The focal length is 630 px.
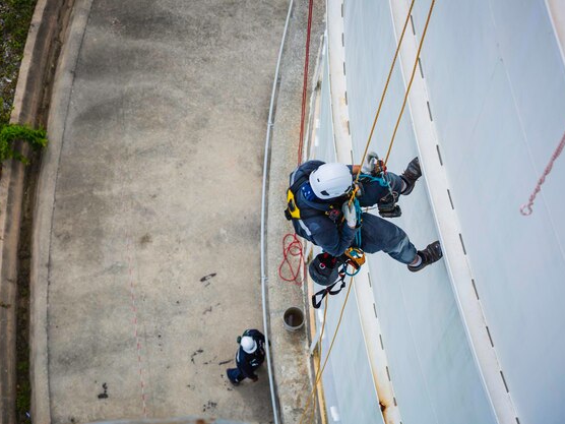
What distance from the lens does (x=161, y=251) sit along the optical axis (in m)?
10.1

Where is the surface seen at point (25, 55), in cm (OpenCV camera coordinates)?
(-451, -275, 1111)

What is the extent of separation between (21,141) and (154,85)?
8.13 ft

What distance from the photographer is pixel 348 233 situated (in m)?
5.07

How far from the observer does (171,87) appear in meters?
11.4

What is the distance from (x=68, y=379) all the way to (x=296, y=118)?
18.6ft

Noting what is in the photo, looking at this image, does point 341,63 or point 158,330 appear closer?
point 341,63

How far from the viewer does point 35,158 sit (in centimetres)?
1072

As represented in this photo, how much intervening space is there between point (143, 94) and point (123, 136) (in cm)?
94

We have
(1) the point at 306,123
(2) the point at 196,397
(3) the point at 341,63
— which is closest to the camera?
(3) the point at 341,63

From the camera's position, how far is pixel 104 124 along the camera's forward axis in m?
11.0

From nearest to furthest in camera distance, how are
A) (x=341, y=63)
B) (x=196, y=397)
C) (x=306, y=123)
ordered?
1. (x=341, y=63)
2. (x=196, y=397)
3. (x=306, y=123)

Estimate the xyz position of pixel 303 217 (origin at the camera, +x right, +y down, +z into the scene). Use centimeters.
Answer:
(17, 4, 513)

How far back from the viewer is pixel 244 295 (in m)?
9.93

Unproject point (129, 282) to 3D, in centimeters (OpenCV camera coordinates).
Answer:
(-240, 110, 990)

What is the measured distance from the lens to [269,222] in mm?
10286

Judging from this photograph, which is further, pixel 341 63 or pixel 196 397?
pixel 196 397

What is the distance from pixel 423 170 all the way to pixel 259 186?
6467mm

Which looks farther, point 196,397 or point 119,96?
point 119,96

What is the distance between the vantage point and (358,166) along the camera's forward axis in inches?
198

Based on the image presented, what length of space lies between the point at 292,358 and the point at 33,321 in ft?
13.2

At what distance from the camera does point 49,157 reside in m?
10.8

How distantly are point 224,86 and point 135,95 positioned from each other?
1.59 metres
